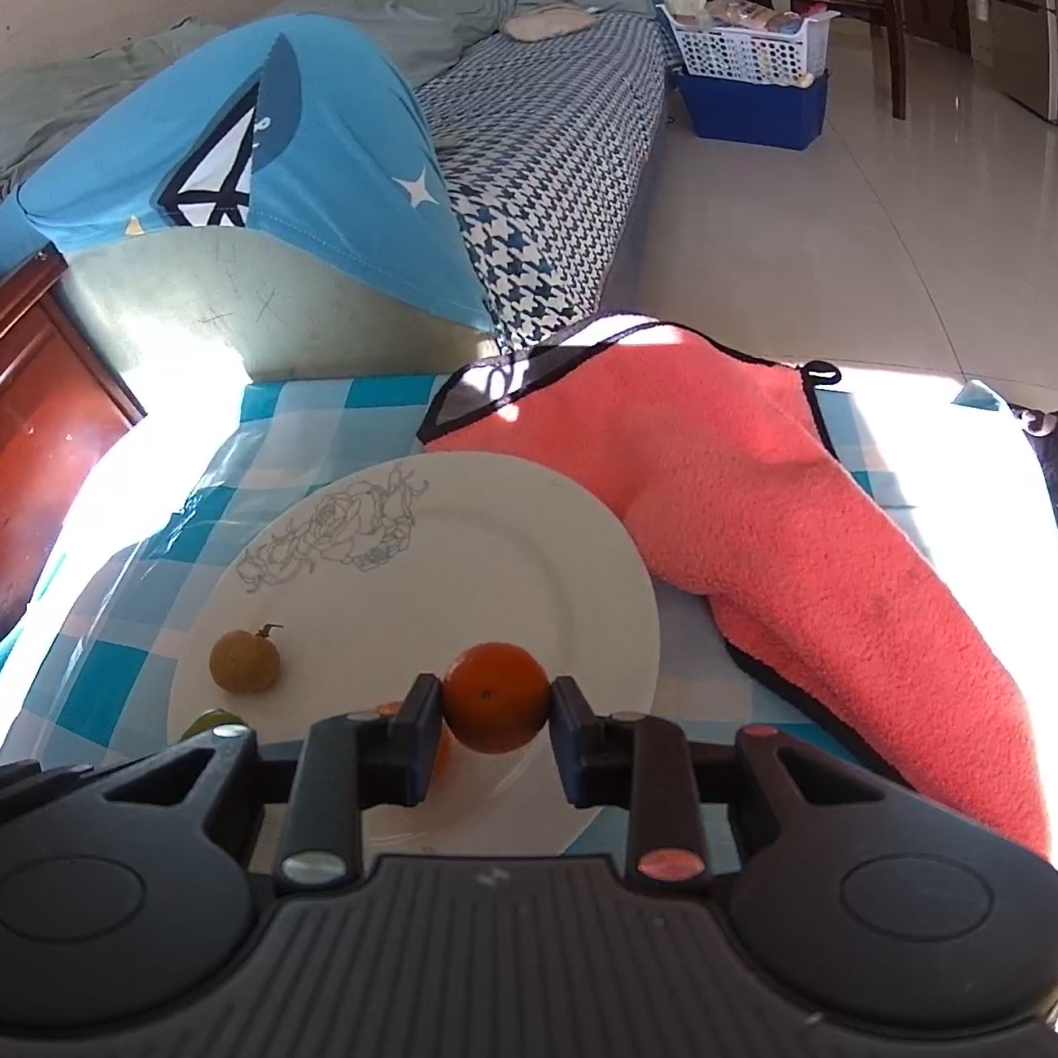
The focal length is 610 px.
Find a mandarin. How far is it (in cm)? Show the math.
Pixel: (498, 697)
Opposite edges: (495, 642), (495, 754)
Size in pixels = 754 - 642 = 112 px
Actual size ≈ 2.7 cm
Depth = focal length * actual size / size in pixels = 610 * 2.7 / 112 = 14.7 cm
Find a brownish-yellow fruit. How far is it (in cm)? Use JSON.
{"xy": [246, 662], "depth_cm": 23.2}
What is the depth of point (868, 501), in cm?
17.3
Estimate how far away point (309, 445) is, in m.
0.352
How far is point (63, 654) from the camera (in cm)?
30.7
